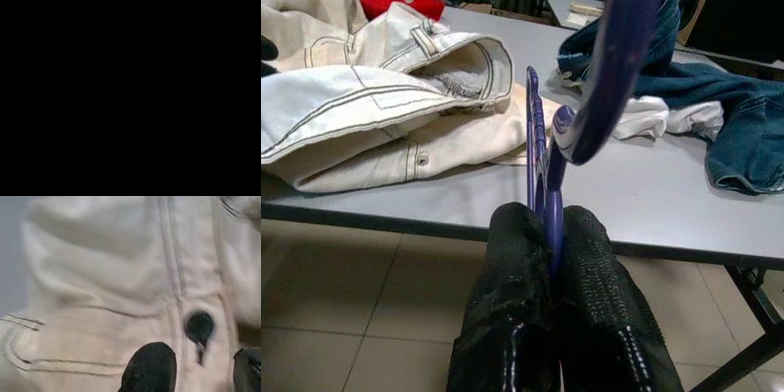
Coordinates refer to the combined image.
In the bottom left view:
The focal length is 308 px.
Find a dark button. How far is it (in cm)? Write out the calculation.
Location: (199, 326)
Opposite edges: (184, 331), (210, 340)
Size in the image = sqrt((210 - 184)^2 + (340 - 331)^2) = 28 px
Physical size: about 1.3 cm
Distance from the camera = focal length * physical size / size in the image = 308 * 1.3 / 28 = 14.3 cm
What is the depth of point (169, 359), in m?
0.09
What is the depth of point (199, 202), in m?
0.15
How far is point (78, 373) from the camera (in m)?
0.15
